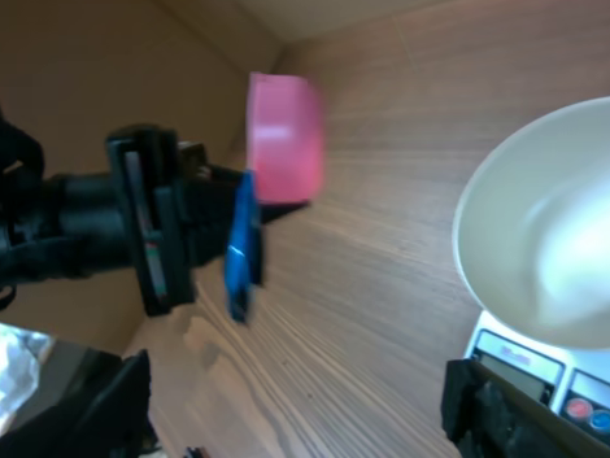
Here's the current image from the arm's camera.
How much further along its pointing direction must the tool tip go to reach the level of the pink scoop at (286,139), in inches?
5.4
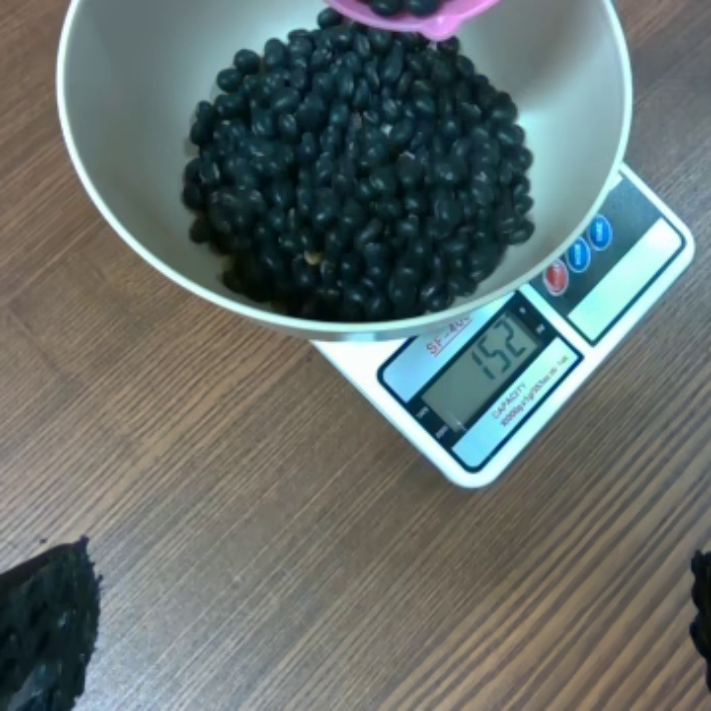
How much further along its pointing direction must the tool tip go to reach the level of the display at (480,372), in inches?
6.2
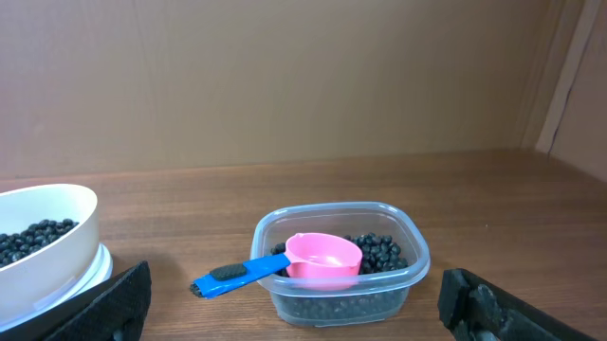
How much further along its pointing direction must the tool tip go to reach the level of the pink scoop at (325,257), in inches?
6.9
